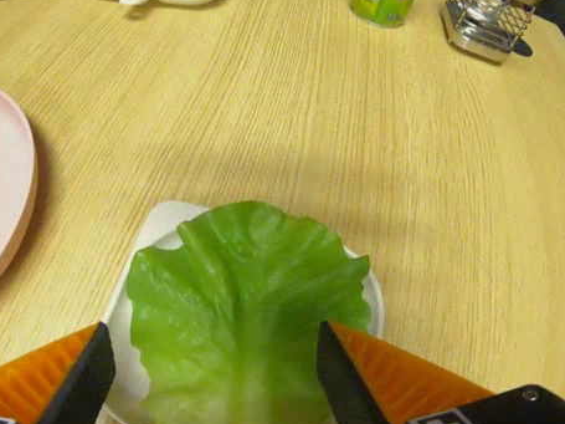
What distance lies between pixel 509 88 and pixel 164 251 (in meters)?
0.376

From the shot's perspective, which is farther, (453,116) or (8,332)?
(453,116)

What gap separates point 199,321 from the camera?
167mm

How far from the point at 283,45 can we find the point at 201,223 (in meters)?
0.225

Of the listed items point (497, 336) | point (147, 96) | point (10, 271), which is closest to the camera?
point (10, 271)

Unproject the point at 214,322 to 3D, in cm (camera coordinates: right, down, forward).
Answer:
(-2.8, 5.5, 16.7)

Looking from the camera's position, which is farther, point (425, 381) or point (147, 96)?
point (147, 96)

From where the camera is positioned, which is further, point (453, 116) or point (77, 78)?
point (453, 116)

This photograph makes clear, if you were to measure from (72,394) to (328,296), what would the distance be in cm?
12.1

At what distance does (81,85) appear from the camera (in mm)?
277

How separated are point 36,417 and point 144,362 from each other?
0.085m

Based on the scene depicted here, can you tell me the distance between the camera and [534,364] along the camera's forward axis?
21.8 cm

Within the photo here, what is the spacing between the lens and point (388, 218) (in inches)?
10.13

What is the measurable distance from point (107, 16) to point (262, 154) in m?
0.239

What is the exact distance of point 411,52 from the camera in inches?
14.03

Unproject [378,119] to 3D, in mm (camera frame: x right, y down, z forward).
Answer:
(75, -79, 300)

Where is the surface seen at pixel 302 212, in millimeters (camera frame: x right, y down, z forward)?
(12, 0, 249)

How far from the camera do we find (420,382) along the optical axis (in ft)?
0.353

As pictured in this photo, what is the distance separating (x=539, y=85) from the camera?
0.375m

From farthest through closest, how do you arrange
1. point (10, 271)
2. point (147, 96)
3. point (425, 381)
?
point (147, 96) > point (10, 271) > point (425, 381)

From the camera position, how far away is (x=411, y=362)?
0.397 ft

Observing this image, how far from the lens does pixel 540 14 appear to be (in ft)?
1.727

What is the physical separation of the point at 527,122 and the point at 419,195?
0.584ft
